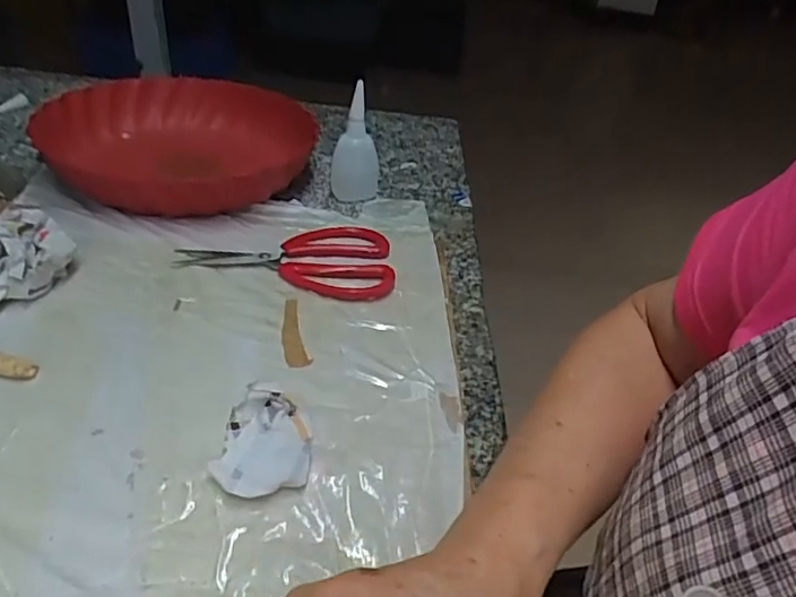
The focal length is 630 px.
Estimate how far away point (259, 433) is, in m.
0.34
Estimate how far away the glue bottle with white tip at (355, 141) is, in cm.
58.6
